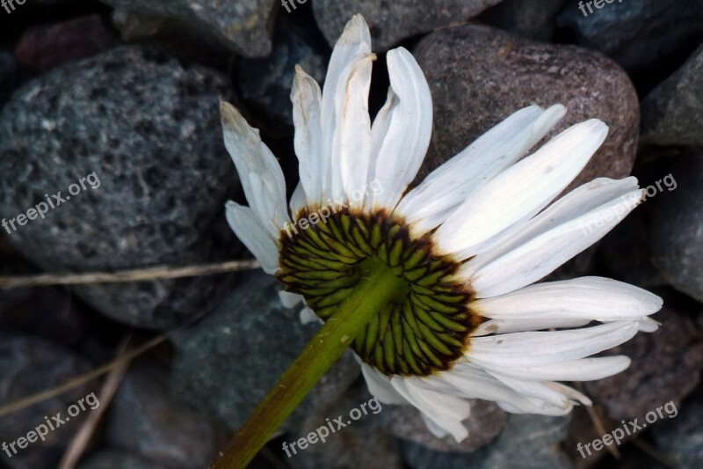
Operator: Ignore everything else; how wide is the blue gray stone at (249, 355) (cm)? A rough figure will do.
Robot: Around 2 cm across.
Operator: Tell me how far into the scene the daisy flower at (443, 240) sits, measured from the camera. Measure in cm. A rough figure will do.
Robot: It's 12 cm away.
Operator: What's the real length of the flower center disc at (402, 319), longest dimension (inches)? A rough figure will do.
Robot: About 1 in, I think.
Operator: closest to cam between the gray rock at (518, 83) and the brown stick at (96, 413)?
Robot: The gray rock is closer.
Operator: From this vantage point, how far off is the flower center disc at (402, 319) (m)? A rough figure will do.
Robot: Somewhere near 0.12 m.
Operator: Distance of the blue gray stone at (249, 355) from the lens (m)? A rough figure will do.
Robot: Roughly 0.16 m from the viewpoint.
